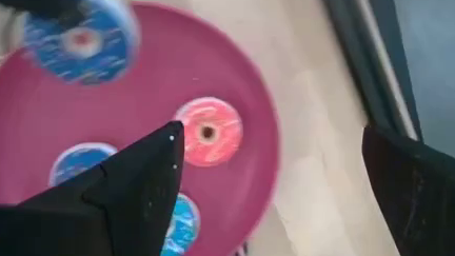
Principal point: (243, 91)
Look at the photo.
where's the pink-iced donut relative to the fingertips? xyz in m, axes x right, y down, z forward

(-0.035, 0.001, 0.132)

